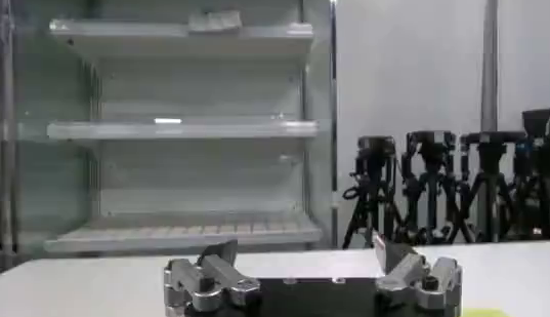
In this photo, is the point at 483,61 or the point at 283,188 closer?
the point at 283,188

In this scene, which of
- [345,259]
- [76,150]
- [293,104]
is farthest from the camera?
[293,104]

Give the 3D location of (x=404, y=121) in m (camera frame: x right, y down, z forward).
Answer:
(0.709, -0.201, 1.827)

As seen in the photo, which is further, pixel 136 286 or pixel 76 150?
pixel 76 150

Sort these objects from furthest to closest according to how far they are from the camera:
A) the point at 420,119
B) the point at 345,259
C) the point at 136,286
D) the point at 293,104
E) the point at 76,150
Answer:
the point at 420,119
the point at 293,104
the point at 76,150
the point at 345,259
the point at 136,286

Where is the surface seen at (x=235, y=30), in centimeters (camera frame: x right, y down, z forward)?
(-13.5, -43.8, 117.1)

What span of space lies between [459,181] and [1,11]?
1.790m

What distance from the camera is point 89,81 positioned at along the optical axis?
1.471 meters

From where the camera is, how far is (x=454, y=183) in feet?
4.766

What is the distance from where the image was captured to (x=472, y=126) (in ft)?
6.138

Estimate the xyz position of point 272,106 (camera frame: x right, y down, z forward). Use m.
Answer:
(-0.007, -0.242, 1.583)

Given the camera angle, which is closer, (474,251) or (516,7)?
(474,251)

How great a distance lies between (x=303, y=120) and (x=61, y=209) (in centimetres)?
103.6

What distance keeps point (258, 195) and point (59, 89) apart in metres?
0.866

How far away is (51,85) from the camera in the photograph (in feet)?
3.948

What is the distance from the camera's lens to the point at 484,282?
542 millimetres

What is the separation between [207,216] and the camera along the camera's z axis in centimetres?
139.6

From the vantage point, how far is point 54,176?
1204 millimetres

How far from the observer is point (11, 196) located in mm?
981

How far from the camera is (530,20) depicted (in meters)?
1.880

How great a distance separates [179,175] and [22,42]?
709 millimetres

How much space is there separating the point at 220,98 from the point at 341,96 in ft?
2.109

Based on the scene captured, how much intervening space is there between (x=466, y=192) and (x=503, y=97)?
2.433 feet
